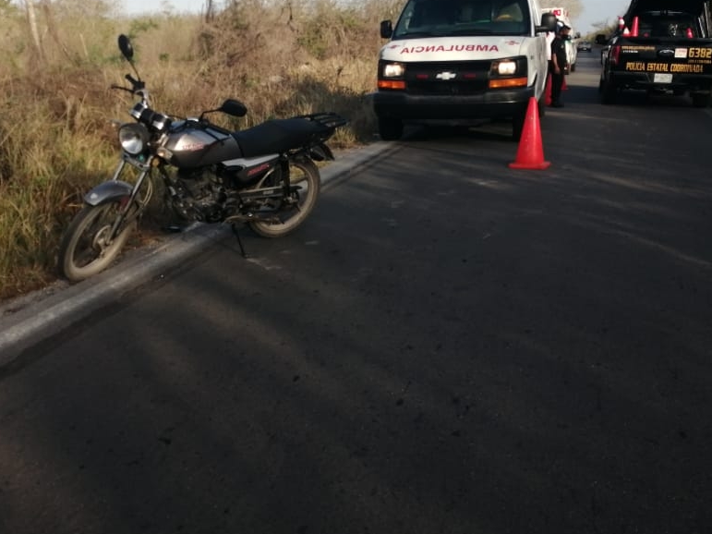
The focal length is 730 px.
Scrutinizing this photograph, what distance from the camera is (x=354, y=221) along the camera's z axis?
656cm

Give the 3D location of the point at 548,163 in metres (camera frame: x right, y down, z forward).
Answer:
(2.36, -1.28, 8.96)

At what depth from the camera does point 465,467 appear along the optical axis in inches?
113

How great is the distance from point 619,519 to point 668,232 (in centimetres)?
400

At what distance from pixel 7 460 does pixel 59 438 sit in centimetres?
22

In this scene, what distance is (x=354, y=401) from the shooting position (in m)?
3.38

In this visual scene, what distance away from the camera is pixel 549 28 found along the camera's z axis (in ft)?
34.8

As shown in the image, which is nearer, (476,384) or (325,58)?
(476,384)

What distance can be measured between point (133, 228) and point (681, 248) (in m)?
4.16

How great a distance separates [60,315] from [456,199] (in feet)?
13.6

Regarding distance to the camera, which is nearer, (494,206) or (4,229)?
(4,229)

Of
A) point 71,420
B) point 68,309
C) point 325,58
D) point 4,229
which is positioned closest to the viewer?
point 71,420

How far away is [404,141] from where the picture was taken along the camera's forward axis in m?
11.1

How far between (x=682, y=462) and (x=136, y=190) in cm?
383

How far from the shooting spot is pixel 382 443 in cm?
304

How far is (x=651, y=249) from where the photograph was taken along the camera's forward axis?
5.58m

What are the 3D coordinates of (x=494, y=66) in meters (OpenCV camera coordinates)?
(1.87, -2.72, 9.82)

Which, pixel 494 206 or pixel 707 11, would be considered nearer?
pixel 494 206

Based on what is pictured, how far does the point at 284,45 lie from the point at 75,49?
219 inches

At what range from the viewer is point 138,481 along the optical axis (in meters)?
2.81

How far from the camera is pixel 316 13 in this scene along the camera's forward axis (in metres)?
22.9

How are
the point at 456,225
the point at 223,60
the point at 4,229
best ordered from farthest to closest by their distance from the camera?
the point at 223,60, the point at 456,225, the point at 4,229

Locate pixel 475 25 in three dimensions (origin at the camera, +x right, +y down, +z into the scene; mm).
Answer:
(1780, -3609, 10812)
